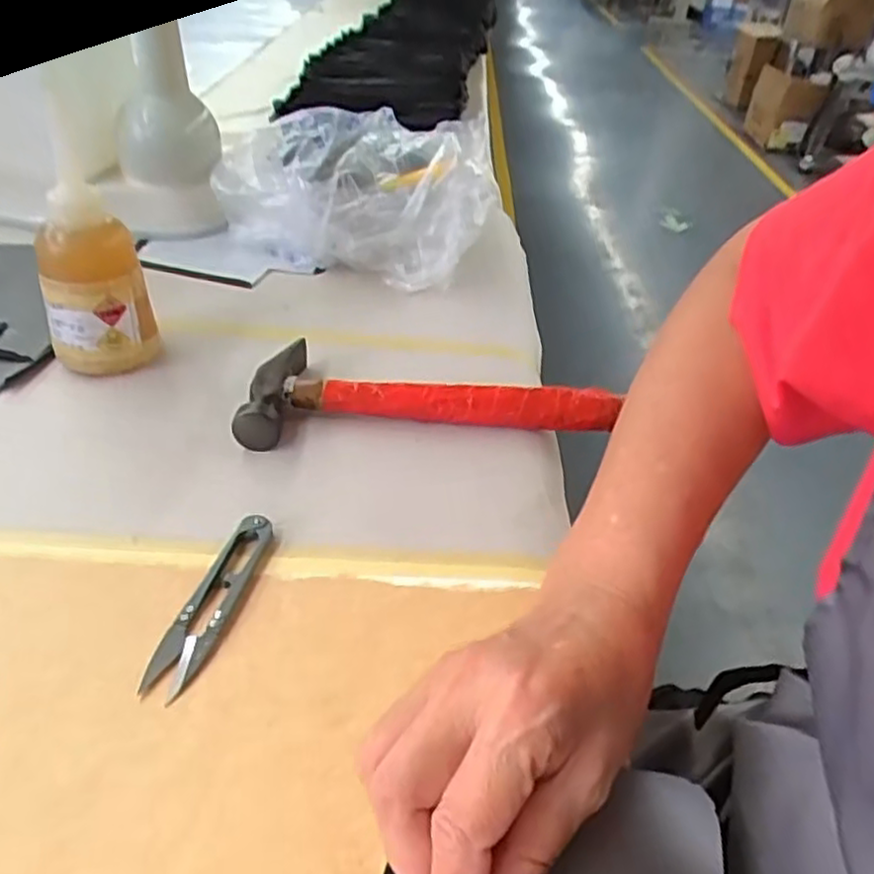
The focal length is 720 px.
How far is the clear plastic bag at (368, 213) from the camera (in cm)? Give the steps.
Endpoints: (211, 172), (487, 215)
Real size: about 25.0 cm
Size in pixels = sqrt((487 - 211)^2 + (215 - 172)^2) = 279 px
Distance from the camera = focal length * real size / size in pixels = 720 * 25.0 / 279 = 64.5 cm
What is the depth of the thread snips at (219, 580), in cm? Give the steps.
Endpoints: (264, 517), (140, 698)
Real size: about 10.4 cm
Size in pixels = sqrt((264 - 140)^2 + (698 - 517)^2) = 219 px
Distance from the camera = focal length * real size / size in pixels = 720 * 10.4 / 219 = 34.2 cm
